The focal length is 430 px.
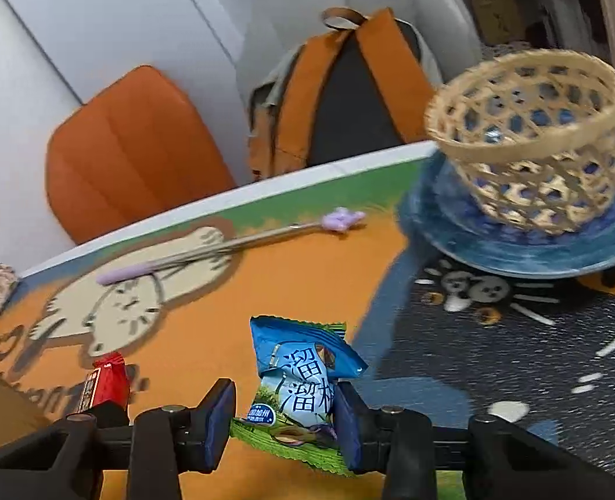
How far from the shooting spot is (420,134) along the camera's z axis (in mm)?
539

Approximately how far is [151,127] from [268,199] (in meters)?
0.72

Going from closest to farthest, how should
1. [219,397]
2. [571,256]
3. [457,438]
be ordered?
[457,438] < [219,397] < [571,256]

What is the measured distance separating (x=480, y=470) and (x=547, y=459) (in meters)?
0.01

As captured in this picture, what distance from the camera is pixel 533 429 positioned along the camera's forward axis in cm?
15.5

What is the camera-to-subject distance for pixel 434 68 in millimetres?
557

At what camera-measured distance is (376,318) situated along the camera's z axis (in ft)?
0.80

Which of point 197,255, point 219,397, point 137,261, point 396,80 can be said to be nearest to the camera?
point 219,397

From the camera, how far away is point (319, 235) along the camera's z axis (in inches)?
13.05

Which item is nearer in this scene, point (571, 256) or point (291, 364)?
point (291, 364)

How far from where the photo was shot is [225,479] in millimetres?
204

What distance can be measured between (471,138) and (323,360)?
0.18 metres

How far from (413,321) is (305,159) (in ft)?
1.42

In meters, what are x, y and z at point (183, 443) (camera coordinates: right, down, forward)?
(-0.028, 0.043, 0.088)

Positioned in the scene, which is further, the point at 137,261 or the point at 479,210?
the point at 137,261

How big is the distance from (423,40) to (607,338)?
52.4 centimetres

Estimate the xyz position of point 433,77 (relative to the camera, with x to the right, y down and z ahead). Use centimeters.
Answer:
(17.5, -24.0, 55.1)

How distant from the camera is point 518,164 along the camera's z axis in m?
0.18

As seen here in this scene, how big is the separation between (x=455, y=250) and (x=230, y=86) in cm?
92.8

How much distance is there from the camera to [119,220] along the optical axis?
1.07 metres

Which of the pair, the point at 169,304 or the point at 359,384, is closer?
the point at 359,384

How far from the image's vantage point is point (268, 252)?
34.7 centimetres

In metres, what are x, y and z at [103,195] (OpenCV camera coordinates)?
(-0.532, -0.152, 1.046)
